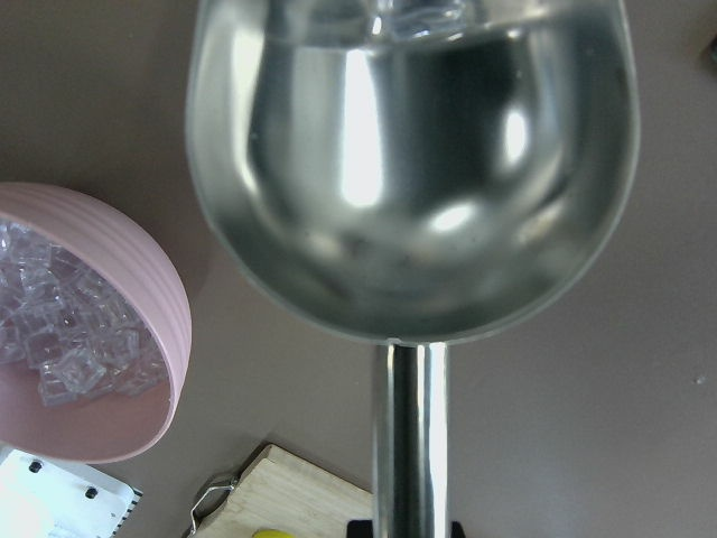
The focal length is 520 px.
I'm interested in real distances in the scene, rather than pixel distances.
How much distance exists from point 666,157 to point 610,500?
309mm

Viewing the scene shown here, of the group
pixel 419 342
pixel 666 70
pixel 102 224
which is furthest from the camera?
pixel 102 224

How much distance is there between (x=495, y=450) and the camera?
1.415 ft

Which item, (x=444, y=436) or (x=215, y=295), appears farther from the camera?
(x=215, y=295)

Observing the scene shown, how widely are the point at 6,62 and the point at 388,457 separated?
33.8 centimetres

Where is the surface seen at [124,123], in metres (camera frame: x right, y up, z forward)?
(-0.146, 0.089, 0.322)

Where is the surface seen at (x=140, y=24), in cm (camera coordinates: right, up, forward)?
(-12.3, 13.6, 28.9)

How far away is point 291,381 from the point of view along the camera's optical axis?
422mm

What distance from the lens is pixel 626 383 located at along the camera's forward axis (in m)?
0.376

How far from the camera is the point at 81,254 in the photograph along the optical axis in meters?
0.260

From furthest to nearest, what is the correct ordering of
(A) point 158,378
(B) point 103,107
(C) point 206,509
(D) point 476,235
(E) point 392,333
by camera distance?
(C) point 206,509
(A) point 158,378
(B) point 103,107
(D) point 476,235
(E) point 392,333

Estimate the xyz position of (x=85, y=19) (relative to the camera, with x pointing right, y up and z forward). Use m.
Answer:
(-0.155, 0.140, 0.292)

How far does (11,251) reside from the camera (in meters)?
0.320

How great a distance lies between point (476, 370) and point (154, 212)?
0.847 feet

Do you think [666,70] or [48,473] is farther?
[48,473]

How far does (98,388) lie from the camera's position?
372mm

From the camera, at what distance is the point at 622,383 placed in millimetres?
377

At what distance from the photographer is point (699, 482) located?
419mm

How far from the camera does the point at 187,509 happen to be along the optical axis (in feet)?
1.783

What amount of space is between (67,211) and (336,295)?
0.190 meters

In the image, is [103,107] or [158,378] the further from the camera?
[158,378]

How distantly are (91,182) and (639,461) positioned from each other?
463 mm

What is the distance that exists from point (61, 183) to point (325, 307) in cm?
27.5
